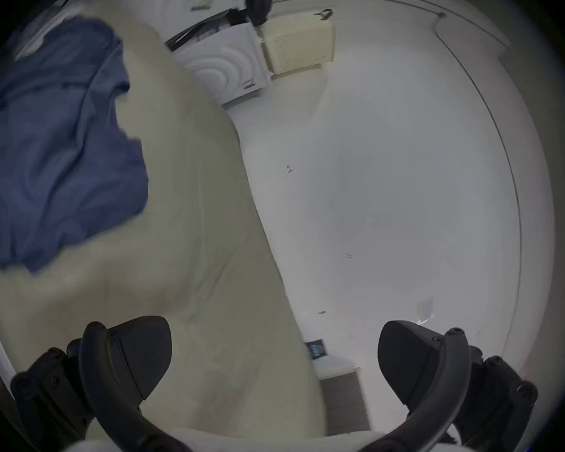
[request] Quick check: how far is the spot at pixel x=426, y=219 from the spot at pixel x=429, y=285, in centimetres? Answer in a sentence.
[reply] The vector from the spot at pixel x=426, y=219 to the spot at pixel x=429, y=285 has a length of 50.3 cm.
[request] Quick check: how far is the spot at pixel x=185, y=168 from the spot at pixel x=366, y=215, in centimetres? Answer in a sentence.
[reply] The vector from the spot at pixel x=185, y=168 to the spot at pixel x=366, y=215 has a length of 105.6 cm.
[request] Quick check: how far is the spot at pixel x=417, y=271 from the spot at pixel x=339, y=108, in centimetres? Answer in a sentence.
[reply] The vector from the spot at pixel x=417, y=271 to the spot at pixel x=339, y=108 has a length of 128.3 cm.
[request] the depth at the spot at pixel x=429, y=285, in centimetres? Answer in a sentence.
[reply] Looking through the camera, the spot at pixel x=429, y=285 is about 107.7 cm away.
